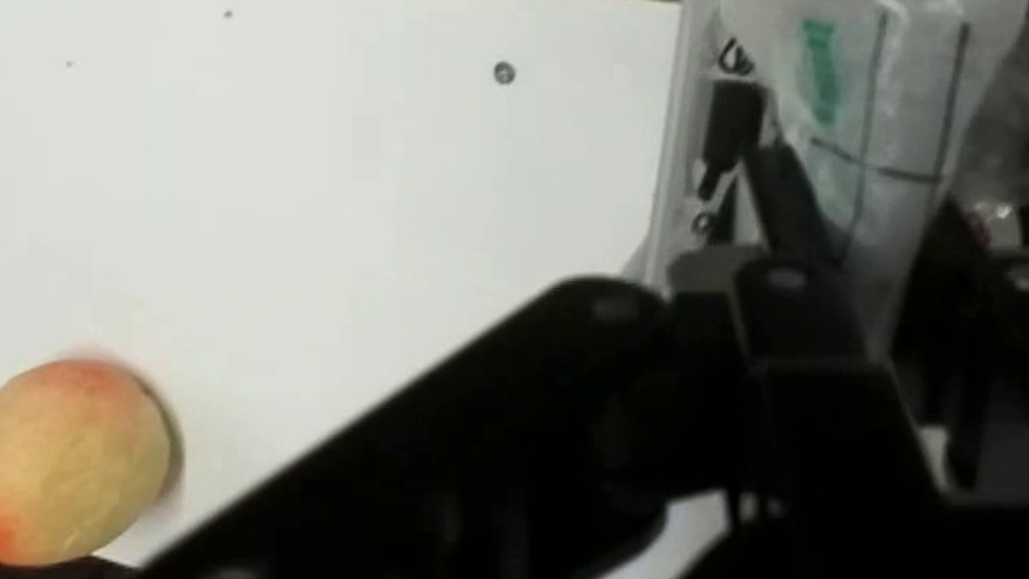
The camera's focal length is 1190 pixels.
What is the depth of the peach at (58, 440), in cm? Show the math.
Real size: about 7.4 cm
Edges: (45, 364), (80, 556)
Size in pixels = sqrt((80 - 45)^2 + (556 - 364)^2) = 195 px
Depth = focal length * real size / size in pixels = 1190 * 7.4 / 195 = 45.2 cm
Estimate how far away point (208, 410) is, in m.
0.49
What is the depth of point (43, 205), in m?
0.48
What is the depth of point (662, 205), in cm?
23.4
